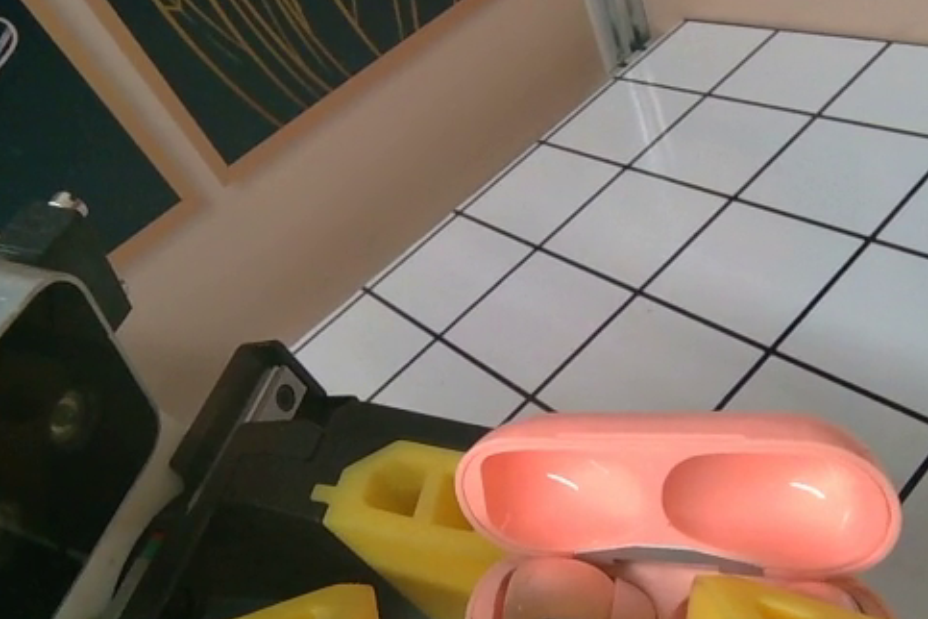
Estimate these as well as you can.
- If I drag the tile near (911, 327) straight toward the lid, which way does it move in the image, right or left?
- Left
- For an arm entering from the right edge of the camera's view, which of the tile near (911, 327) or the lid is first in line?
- The tile
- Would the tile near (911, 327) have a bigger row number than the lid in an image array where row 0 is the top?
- No
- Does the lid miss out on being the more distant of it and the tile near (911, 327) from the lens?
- Yes
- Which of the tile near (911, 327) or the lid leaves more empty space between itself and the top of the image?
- The lid
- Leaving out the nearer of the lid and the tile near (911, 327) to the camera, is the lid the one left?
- No
